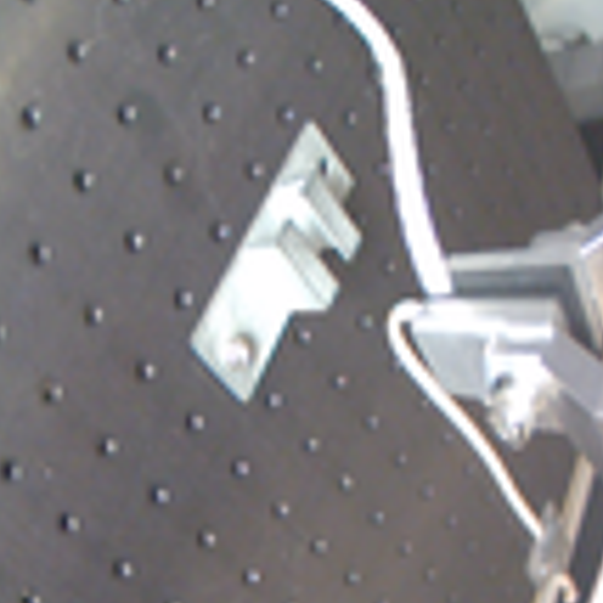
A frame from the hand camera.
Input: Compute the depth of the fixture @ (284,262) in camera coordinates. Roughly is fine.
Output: Depth: 21 cm.
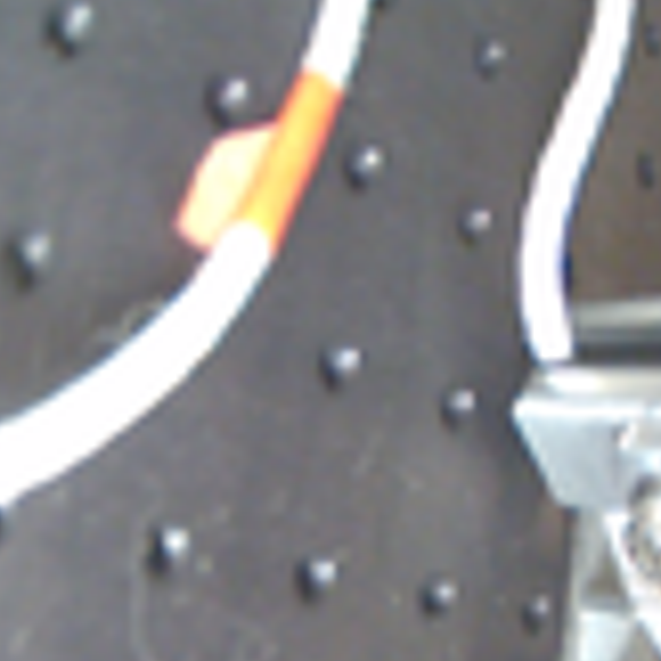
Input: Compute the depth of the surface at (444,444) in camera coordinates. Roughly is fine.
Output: Depth: 14 cm.
